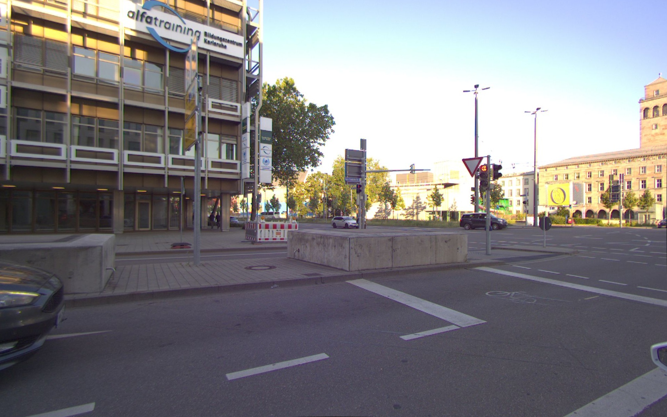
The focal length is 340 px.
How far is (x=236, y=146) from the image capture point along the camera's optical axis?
84.6 feet

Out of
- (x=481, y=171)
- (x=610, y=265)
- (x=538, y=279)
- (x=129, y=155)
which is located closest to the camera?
(x=538, y=279)

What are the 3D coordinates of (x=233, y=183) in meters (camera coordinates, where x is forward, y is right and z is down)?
(25.71, -7.72, -1.97)

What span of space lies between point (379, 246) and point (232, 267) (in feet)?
11.5

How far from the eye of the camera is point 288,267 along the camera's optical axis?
801cm

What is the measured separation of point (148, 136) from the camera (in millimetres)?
27081

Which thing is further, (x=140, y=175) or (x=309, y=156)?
(x=309, y=156)

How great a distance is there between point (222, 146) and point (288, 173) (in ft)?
69.4

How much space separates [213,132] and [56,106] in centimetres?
907

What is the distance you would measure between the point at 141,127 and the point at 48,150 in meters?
5.10

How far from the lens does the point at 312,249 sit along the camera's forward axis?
357 inches

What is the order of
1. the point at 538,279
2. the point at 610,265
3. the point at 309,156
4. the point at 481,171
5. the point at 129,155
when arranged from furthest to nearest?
the point at 309,156 → the point at 129,155 → the point at 481,171 → the point at 610,265 → the point at 538,279

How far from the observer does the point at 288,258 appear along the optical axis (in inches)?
384

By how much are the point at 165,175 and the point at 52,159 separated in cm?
576

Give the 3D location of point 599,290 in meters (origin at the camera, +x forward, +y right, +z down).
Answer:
(6.51, 5.02, 1.46)

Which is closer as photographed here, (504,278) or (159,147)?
(504,278)

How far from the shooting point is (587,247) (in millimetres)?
14248

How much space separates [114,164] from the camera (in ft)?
67.8

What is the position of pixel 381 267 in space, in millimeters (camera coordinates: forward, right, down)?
(8007, 1066, 1274)

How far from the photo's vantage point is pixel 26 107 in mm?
19392

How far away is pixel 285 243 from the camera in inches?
422

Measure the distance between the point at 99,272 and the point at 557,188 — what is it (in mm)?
83054

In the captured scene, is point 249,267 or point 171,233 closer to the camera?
point 249,267
